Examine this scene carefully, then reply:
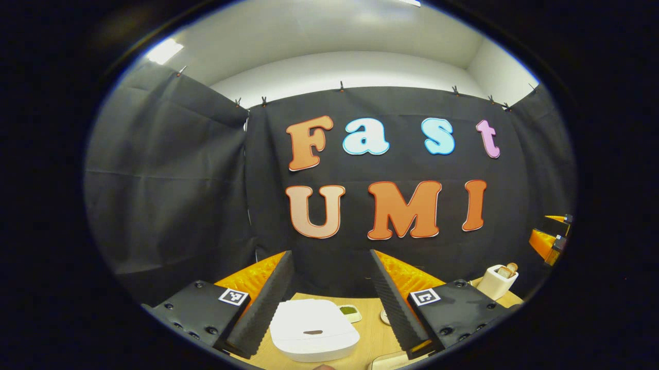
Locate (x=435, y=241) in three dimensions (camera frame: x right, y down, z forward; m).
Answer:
(0.499, 0.279, 0.623)

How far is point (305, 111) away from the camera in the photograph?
93.5 cm

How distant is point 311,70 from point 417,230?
59.12 inches

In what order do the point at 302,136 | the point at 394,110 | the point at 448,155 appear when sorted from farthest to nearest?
the point at 302,136 → the point at 394,110 → the point at 448,155

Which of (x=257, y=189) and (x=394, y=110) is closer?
(x=394, y=110)

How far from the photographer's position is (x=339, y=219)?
79.1cm

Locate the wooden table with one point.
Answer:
[371, 336]

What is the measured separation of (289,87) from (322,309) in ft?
5.14

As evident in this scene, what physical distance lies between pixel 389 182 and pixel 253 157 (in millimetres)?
852

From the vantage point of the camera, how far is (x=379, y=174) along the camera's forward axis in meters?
0.75

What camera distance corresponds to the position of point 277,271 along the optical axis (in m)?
0.10

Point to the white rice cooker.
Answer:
(314, 330)

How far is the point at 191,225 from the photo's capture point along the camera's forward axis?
1.708 feet

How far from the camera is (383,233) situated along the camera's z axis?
0.71 m

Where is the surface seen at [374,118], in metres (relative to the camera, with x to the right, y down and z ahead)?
(0.241, -0.440, 0.801)

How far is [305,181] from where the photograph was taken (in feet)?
2.88

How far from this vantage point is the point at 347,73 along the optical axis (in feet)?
3.19

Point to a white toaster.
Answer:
[497, 281]

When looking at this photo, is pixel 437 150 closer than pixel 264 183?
Yes

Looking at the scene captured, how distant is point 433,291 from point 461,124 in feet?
3.33
